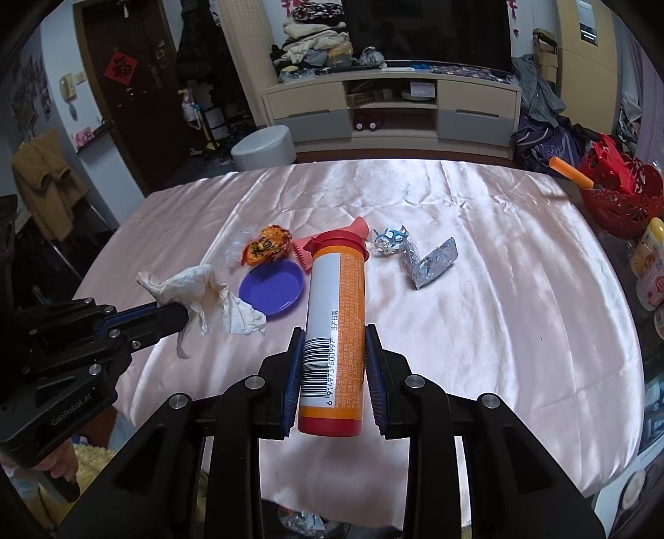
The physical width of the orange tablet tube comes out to 26 millimeters.
